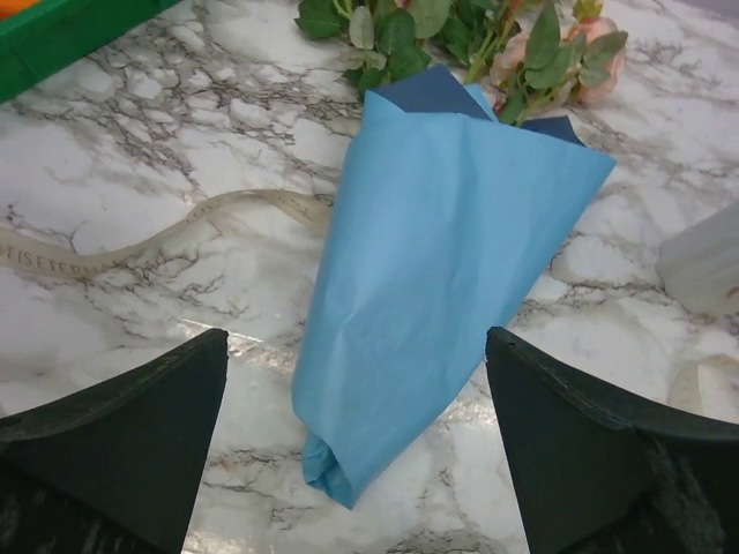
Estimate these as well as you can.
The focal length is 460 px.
L/R offset to the blue paper @ 457,204 ... Right: 68 millimeters
the beige ribbon @ 27,254 offset from gripper (L/R) ... Left: 250 millimeters
